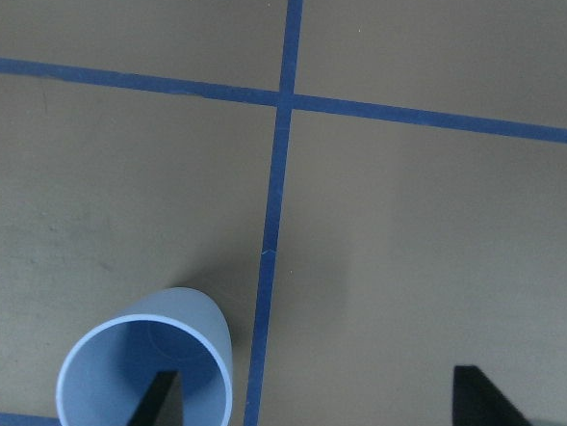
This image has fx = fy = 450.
<question>Find the real distance, not the image one, between pixel column 22, row 248 and pixel column 338, row 400. I need it in cm. Format: JSON</question>
<answer>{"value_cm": 23.8}</answer>
<question>Depth reading at pixel column 467, row 252, in cm? Format: JSON</question>
<answer>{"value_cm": 31.0}</answer>
<question>How much distance separates the camera from pixel column 425, row 58, in cm? Format: JSON</question>
<answer>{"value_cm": 29.9}</answer>
